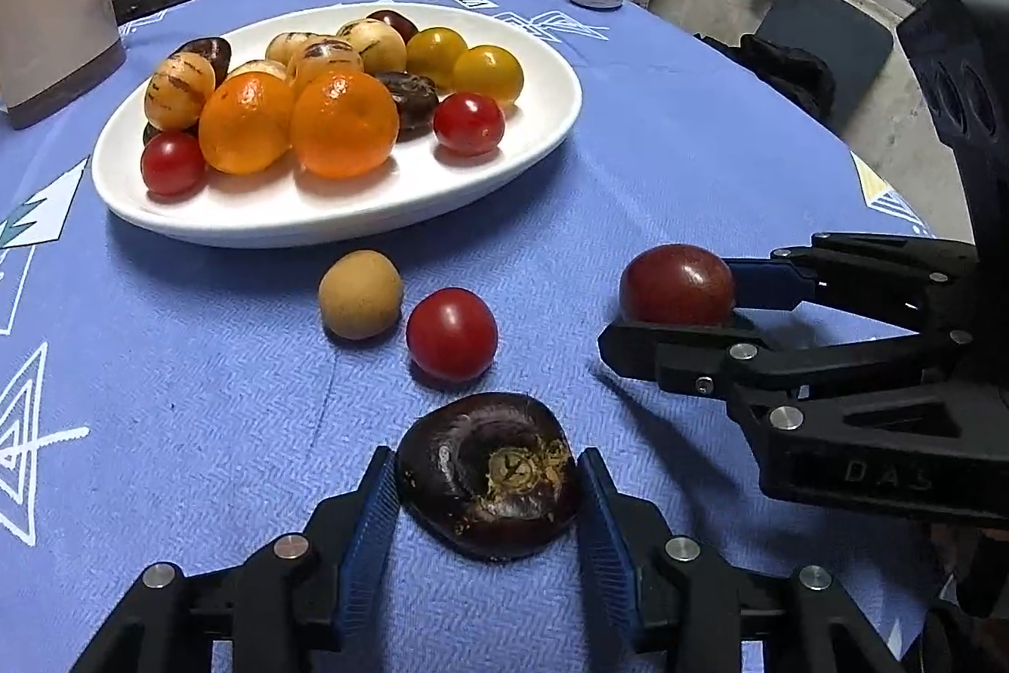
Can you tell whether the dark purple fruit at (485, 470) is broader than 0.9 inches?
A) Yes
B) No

A

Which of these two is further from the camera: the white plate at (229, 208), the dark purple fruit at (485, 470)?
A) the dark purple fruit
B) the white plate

B

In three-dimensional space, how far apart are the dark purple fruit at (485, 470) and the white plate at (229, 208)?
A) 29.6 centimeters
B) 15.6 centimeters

B

